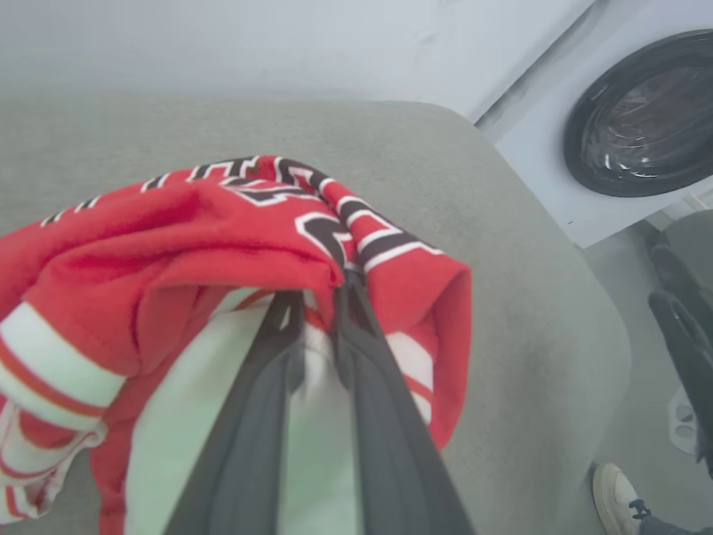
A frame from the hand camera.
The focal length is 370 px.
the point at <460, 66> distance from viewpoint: 75.0 centimetres
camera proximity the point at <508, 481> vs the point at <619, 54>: The point at <508, 481>
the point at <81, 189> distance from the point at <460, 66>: 75.6 centimetres
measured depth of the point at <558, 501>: 32.6 centimetres
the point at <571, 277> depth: 53.2 centimetres
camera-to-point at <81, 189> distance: 22.7 centimetres
